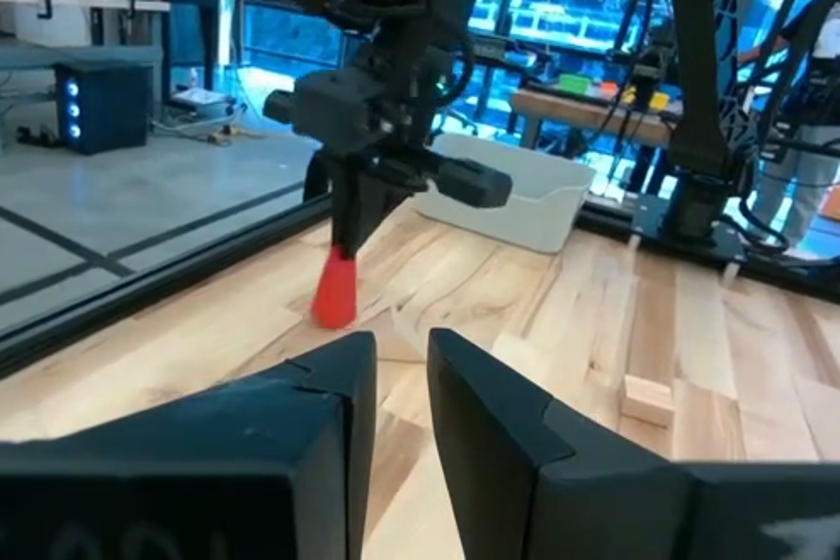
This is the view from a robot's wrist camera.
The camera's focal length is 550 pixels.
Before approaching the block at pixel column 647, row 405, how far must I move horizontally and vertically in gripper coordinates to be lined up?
18.9 cm right and 16.2 cm down

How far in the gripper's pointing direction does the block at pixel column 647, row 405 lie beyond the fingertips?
Roughly 21.6 cm

